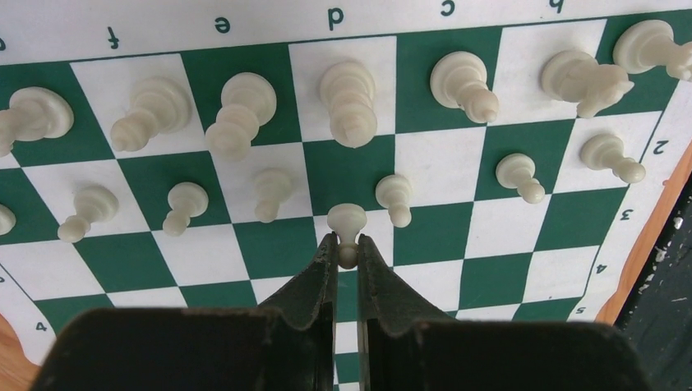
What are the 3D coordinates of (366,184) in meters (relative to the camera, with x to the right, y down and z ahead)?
(0.009, -0.005, 0.154)

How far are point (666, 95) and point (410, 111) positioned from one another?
4.07 inches

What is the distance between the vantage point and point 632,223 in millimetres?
176

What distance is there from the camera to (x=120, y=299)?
185 mm

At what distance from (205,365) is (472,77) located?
0.385 ft

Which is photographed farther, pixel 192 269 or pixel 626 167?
pixel 192 269

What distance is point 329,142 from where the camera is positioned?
0.466 feet

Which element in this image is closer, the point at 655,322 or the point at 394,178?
the point at 394,178

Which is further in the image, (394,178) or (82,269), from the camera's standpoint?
(82,269)

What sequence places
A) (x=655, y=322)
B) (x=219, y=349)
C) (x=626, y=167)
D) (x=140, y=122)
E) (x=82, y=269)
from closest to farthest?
(x=219, y=349)
(x=140, y=122)
(x=626, y=167)
(x=82, y=269)
(x=655, y=322)

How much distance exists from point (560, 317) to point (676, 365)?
0.441 feet

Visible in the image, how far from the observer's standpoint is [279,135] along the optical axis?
0.457 ft

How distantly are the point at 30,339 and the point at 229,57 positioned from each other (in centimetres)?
20.0

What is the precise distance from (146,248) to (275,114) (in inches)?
3.65

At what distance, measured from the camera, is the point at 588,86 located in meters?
0.11

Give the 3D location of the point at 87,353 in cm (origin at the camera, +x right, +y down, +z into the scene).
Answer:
(-2.4, 1.5, 3.3)

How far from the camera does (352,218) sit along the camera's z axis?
0.461 feet

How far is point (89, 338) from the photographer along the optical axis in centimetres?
3.4

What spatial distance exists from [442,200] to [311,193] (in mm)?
59

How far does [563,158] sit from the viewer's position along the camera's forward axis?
15.2cm

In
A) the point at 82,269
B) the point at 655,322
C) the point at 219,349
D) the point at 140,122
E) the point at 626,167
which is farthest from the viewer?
the point at 655,322

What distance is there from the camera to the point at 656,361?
25.6 cm

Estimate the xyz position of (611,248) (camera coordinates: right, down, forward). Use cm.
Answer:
(14.2, 2.8, 18.5)
